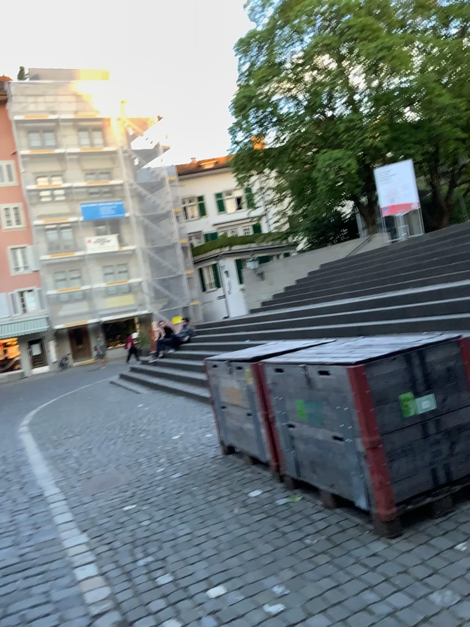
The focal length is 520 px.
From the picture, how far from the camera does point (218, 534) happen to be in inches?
126

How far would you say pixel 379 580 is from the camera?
2371 millimetres

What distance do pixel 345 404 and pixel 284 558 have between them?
0.89 meters

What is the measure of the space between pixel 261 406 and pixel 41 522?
75.7 inches

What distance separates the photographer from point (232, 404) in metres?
4.64

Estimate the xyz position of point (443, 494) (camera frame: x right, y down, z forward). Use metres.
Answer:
(1.19, 1.07, 2.95)

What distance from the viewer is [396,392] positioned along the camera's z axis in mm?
2859

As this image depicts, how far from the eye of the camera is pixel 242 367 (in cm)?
436

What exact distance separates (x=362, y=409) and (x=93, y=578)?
1802 mm

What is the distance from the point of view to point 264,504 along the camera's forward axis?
140 inches

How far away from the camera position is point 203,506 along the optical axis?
3721 mm

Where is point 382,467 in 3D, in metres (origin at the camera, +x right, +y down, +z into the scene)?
(0.79, 0.86, 2.78)

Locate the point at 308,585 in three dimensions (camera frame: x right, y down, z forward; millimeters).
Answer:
(351, 1311, 2447)

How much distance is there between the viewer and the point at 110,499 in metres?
4.28

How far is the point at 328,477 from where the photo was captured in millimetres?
3326
